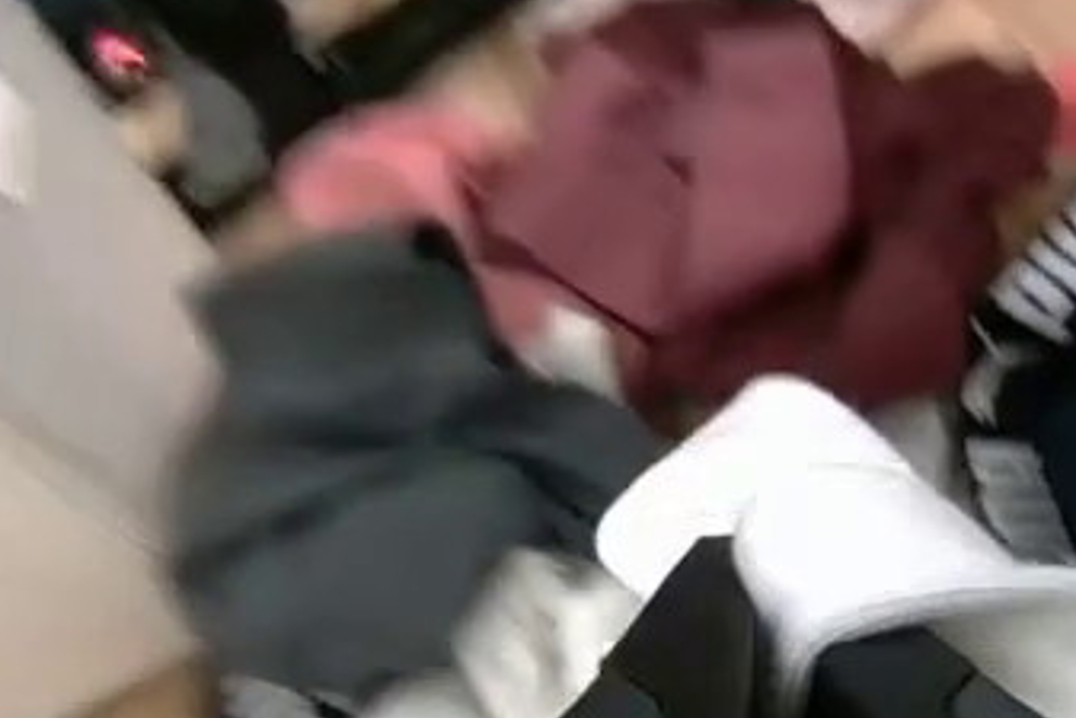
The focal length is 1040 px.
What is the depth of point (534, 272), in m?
0.356
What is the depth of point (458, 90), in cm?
57.6
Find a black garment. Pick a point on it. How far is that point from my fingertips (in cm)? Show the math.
Where the fingertips would meet: at (759, 589), depth ≈ 11.0 cm
Black garment: at (394, 461), depth ≈ 32.8 cm
Forward = object depth - fingertip depth = 32.8 - 11.0 = 21.8 cm
Right of the fingertips ≈ -9.6 cm
Down from the fingertips ≈ -0.3 cm
Distance = sqrt(forward^2 + right^2 + down^2) = sqrt(21.8^2 + (-9.6)^2 + (-0.3)^2) = 23.8 cm
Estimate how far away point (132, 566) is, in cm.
38.6
